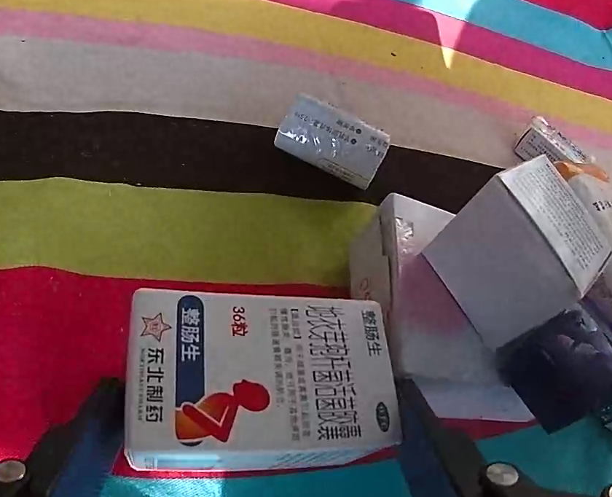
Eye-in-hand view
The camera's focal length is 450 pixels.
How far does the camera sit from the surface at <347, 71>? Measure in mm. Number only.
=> 264
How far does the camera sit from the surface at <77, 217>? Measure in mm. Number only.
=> 149
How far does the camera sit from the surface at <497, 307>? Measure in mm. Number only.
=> 124
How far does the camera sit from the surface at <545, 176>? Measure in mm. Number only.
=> 124
